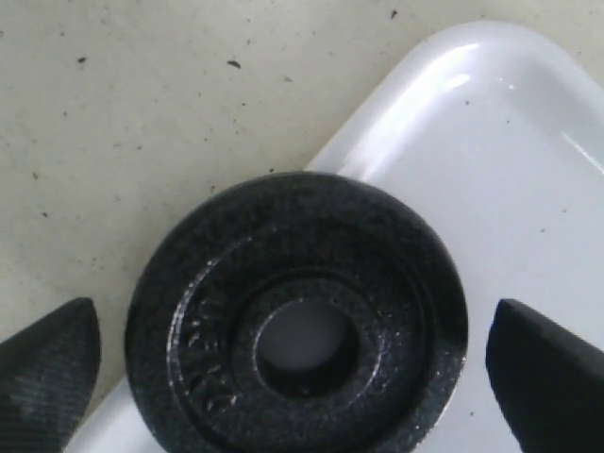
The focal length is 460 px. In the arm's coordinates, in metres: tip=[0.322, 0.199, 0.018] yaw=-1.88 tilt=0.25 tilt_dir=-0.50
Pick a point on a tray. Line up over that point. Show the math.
Tray: pixel (481, 131)
Going straight down, the gripper lands at: (297, 325)
Gap right in the picture: about 0.055 m
Gap up in the picture: about 0.053 m
Picture right, in the arm's axes = (cos(yaw), sin(yaw)) = (cos(-1.88), sin(-1.88)) = (-0.304, -0.953)
Picture up, in the arm's axes = (-sin(yaw), cos(yaw)) = (0.953, -0.304)
Move = gap right * picture right + gap up * picture up = 0.055 * (-0.304, -0.953) + 0.053 * (0.953, -0.304) = (0.034, -0.069) m
New position = tip + move = (0.322, 0.199) + (0.034, -0.069) = (0.356, 0.130) m
Length of the move = sqrt(0.034^2 + (-0.069)^2) = 0.077 m
Lined up to begin with (within 0.02 m)? 0.077 >= 0.02, so no
